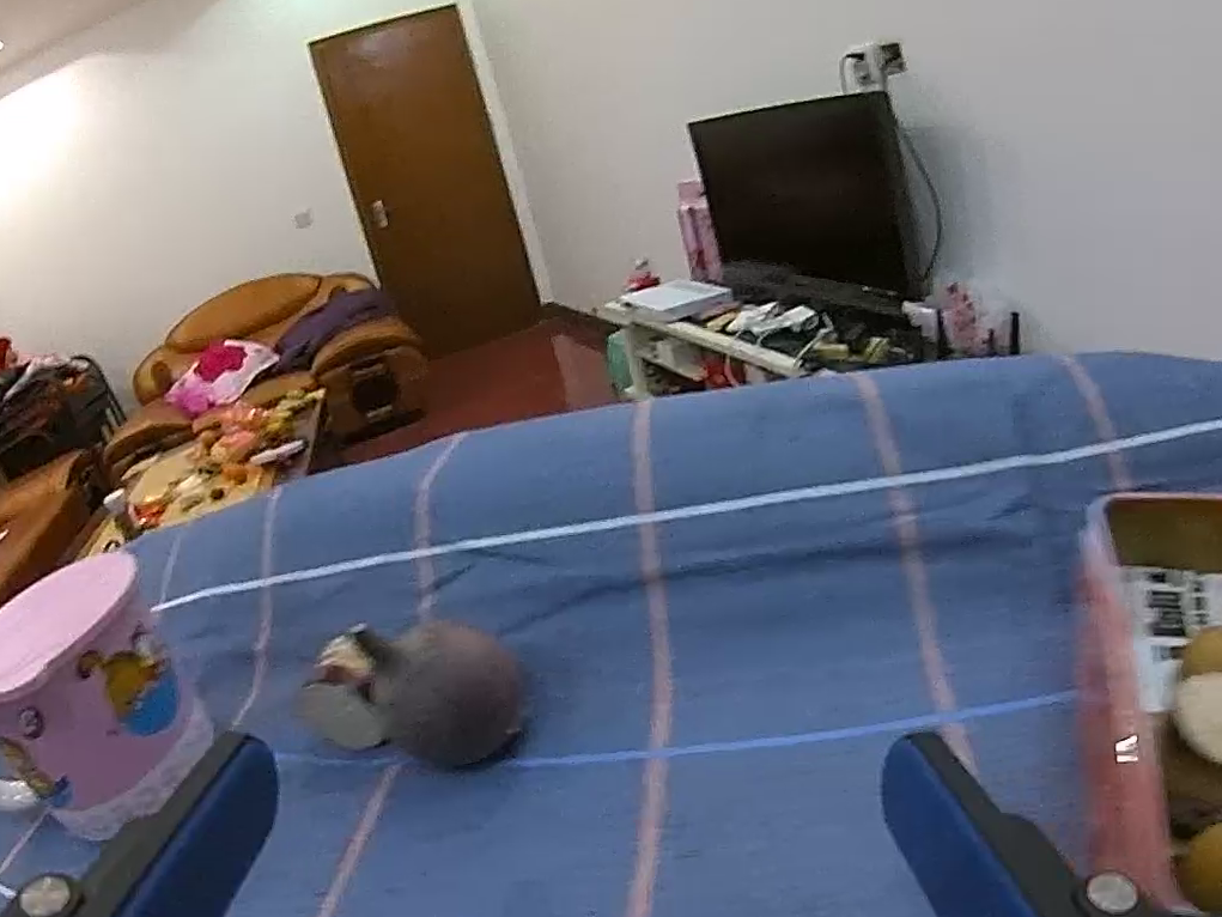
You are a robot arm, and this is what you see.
1. For someone standing behind the camera and facing the same way, is the pink lidded mug to their left or right of the dark purple fruit near 457,692?
left
2. After a left-right flip of the picture, where would the pink lidded mug sit relative to the dark purple fruit near 457,692: right or left?
right
3. If this photo were rotated a quarter turn clockwise, which part would the pink metal tray near 1093,669 end up in, bottom or top?
bottom
